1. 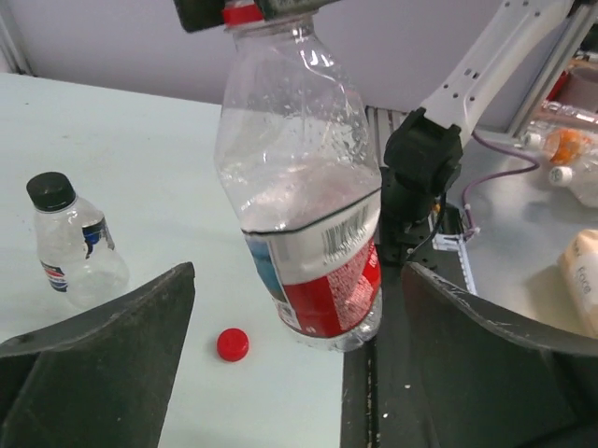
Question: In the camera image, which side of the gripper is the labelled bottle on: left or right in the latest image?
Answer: left

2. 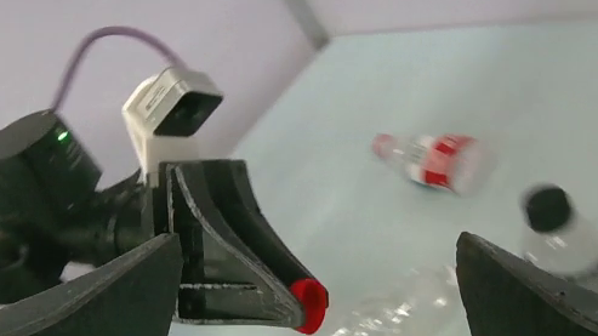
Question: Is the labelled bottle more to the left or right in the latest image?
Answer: right

